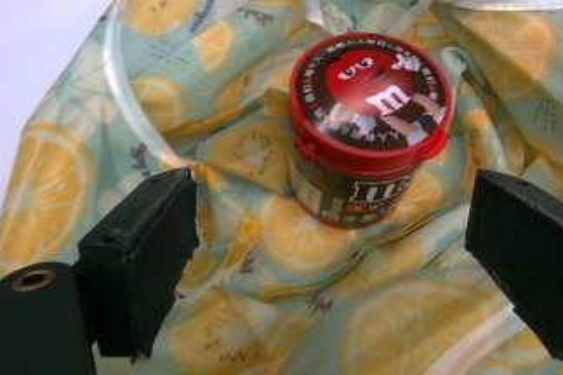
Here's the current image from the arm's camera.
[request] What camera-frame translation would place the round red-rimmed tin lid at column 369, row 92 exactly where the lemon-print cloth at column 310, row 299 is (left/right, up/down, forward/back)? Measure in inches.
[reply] 0.9 to the left; 3.4 down; 0.7 forward
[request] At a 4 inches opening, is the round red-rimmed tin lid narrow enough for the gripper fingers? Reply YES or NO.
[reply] YES
